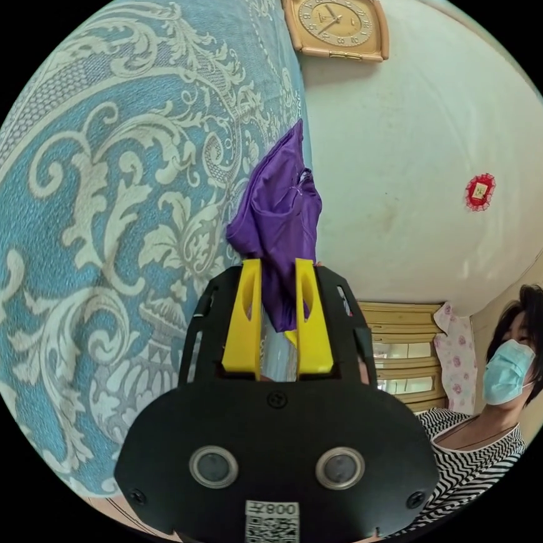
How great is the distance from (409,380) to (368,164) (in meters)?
2.622

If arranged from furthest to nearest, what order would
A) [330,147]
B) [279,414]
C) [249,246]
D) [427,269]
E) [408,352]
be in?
1. [408,352]
2. [427,269]
3. [330,147]
4. [249,246]
5. [279,414]

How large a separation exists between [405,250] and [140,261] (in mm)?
1977

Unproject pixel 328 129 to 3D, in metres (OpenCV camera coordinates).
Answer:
(0.332, -0.838, 0.801)

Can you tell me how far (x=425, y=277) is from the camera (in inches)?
65.91

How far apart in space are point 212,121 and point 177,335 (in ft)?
0.704

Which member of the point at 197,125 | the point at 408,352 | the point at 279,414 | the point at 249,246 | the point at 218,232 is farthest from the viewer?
the point at 408,352

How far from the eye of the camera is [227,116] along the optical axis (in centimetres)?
16.2

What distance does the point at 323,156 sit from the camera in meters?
0.959

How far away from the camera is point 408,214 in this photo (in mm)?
1118

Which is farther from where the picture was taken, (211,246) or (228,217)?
(228,217)

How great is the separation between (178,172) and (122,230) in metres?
0.067

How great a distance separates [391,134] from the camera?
27.21 inches

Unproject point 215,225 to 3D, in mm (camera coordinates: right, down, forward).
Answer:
(-60, -49, 178)

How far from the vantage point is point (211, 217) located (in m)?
0.169

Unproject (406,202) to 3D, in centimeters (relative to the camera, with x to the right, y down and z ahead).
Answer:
(103.3, -52.2, 104.0)

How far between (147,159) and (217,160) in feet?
0.311

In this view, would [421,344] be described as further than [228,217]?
Yes

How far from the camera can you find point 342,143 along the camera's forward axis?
0.850m

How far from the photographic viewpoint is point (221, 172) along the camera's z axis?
0.174 meters

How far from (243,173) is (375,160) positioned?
3.651ft

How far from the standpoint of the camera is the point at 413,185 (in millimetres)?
908

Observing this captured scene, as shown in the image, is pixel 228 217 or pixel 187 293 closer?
pixel 187 293
